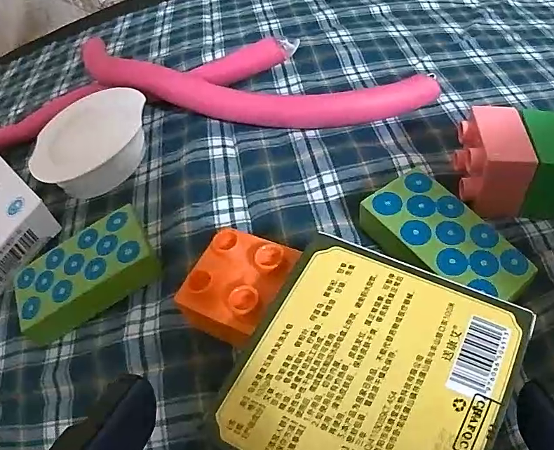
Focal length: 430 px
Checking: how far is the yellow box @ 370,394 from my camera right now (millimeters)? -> 91 mm.
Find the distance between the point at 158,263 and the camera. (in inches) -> 6 in.
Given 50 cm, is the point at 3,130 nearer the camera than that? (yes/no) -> Yes.
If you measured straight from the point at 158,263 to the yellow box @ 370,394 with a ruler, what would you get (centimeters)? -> 10 cm.
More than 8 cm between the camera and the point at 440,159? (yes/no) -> Yes.
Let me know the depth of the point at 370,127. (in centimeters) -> 19 cm.
